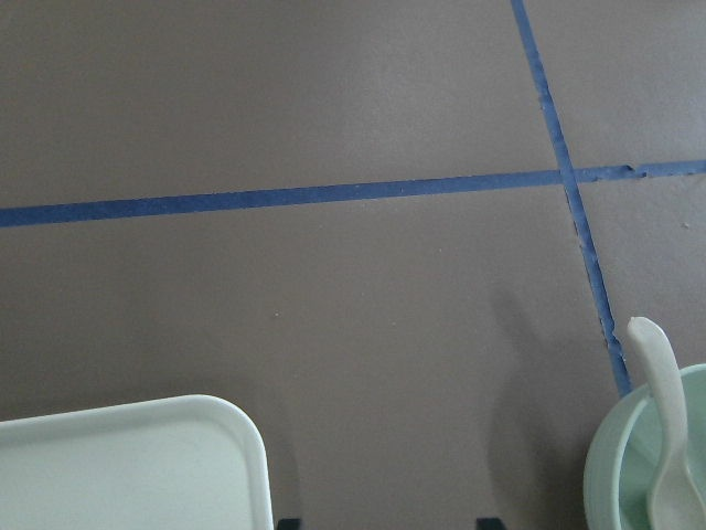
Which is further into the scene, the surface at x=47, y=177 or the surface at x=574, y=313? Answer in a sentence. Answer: From the camera's viewpoint, the farther of the surface at x=47, y=177 and the surface at x=574, y=313 is the surface at x=574, y=313.
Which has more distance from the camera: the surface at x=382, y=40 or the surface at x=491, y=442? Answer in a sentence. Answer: Comparing the surface at x=382, y=40 and the surface at x=491, y=442, the more distant object is the surface at x=382, y=40.
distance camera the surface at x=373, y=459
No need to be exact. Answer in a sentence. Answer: In camera coordinates, the surface at x=373, y=459 has a depth of 26 cm.
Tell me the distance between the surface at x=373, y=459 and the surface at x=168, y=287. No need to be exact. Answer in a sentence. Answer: distance from the surface at x=373, y=459 to the surface at x=168, y=287 is roughly 14 cm
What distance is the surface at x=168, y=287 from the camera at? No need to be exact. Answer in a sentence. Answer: Judging by eye, the surface at x=168, y=287 is 26 cm from the camera.
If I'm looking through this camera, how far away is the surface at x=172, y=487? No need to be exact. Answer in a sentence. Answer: The camera is separated from the surface at x=172, y=487 by 24 cm.
